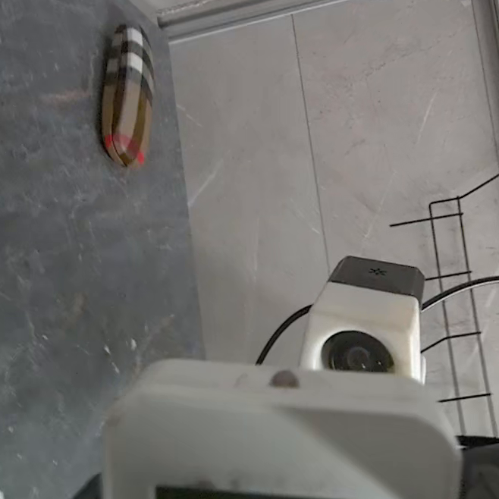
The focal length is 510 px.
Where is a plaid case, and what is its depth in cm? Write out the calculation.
Position in the image: (126, 126)
Edges: (124, 165), (131, 26)
Apparent size = √((131 − 124)² + (165 − 26)²) = 139 px
Real size ≈ 14.6 cm
Distance = focal length × real size ÷ apparent size = 510 × 14.6 ÷ 139 = 53.6 cm
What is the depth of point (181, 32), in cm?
77.5
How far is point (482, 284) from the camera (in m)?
0.692
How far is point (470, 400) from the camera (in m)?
0.687
